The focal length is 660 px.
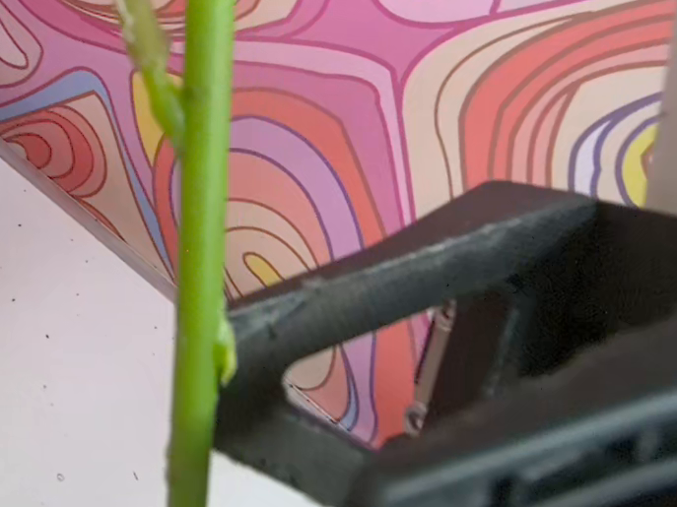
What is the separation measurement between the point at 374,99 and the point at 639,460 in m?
0.50

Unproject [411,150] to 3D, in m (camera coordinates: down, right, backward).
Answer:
(-0.079, 0.052, -0.565)

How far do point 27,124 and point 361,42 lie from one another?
15.76 inches

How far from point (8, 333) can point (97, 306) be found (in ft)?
0.30

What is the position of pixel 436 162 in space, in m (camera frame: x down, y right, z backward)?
(-0.069, 0.070, -0.564)

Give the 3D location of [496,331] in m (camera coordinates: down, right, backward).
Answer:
(0.013, 0.026, -0.129)

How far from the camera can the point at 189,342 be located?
0.225 ft

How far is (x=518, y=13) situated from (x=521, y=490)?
47.6cm

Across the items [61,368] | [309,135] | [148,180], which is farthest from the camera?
[148,180]

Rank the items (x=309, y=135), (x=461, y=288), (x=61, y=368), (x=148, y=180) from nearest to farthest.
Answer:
(x=461, y=288), (x=61, y=368), (x=309, y=135), (x=148, y=180)

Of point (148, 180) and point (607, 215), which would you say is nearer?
point (607, 215)

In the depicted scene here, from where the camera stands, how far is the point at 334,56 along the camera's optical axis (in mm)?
549

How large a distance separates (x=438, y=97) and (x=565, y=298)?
1.390ft

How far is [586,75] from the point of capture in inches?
19.91

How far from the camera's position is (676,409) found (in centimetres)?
7.6

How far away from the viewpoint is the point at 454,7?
507mm

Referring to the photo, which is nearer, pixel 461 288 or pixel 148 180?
pixel 461 288

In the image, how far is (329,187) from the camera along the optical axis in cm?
60.3

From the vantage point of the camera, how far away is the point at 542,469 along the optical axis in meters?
0.07

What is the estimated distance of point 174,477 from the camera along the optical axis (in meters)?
0.07

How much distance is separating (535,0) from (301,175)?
0.725 feet

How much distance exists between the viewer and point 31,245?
58.6 cm
